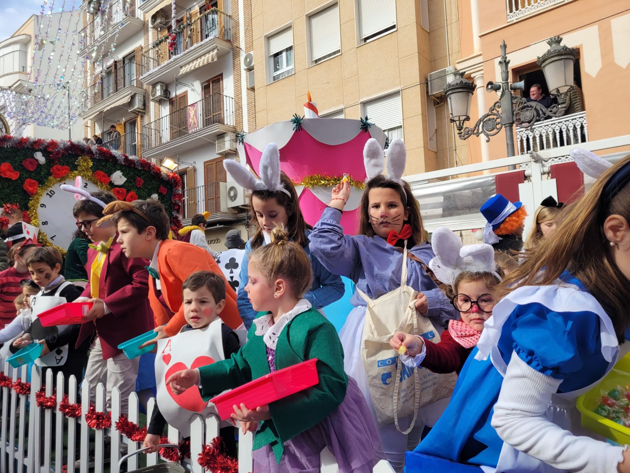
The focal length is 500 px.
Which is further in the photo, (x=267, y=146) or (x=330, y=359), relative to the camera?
(x=267, y=146)

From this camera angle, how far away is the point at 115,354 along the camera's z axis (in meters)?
3.16

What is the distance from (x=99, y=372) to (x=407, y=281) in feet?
7.45

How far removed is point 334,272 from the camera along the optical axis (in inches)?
95.7

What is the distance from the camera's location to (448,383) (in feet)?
6.85

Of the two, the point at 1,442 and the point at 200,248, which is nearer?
the point at 200,248

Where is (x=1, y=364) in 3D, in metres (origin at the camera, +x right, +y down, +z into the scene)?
(-2.41, 0.98, 3.81)

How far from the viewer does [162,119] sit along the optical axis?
18406 mm

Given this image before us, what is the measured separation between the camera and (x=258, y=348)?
5.71ft

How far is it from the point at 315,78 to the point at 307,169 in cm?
1035

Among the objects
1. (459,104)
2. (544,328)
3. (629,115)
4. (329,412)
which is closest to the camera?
(544,328)

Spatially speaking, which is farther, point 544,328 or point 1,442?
point 1,442

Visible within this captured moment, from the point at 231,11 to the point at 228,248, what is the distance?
11.4 metres

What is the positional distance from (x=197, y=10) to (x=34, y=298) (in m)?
15.8

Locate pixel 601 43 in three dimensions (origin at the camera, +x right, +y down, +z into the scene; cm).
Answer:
(520, -349, 900)

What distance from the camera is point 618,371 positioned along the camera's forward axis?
3.63ft

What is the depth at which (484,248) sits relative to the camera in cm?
190

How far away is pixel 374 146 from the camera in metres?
2.76

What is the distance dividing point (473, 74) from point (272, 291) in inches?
401

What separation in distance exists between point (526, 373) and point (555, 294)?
19 cm

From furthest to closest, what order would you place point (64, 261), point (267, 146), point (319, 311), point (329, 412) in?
1. point (64, 261)
2. point (267, 146)
3. point (319, 311)
4. point (329, 412)

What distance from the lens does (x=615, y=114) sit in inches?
341

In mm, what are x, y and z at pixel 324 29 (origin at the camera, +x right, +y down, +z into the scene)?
(245, -5416, 13000)
